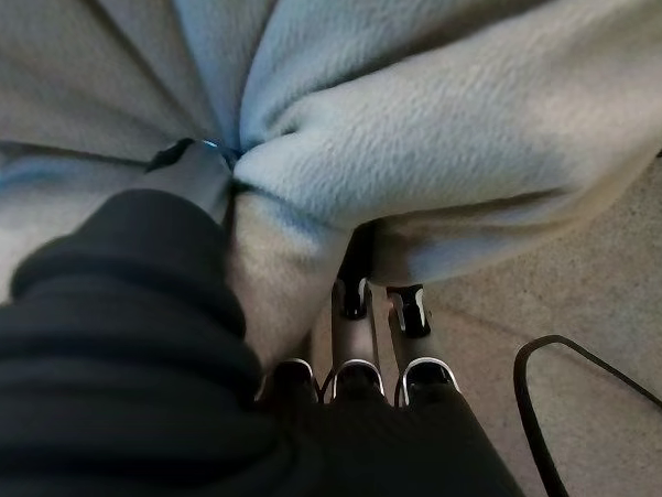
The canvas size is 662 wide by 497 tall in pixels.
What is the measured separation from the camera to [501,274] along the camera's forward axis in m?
0.352

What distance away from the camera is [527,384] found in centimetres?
37.5

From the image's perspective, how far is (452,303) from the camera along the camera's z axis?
376mm

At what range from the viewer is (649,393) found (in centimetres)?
33.9

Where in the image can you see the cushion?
[447, 131]

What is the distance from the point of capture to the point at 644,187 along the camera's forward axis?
29.8 cm

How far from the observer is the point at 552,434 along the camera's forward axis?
1.256 ft

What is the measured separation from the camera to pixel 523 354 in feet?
1.205
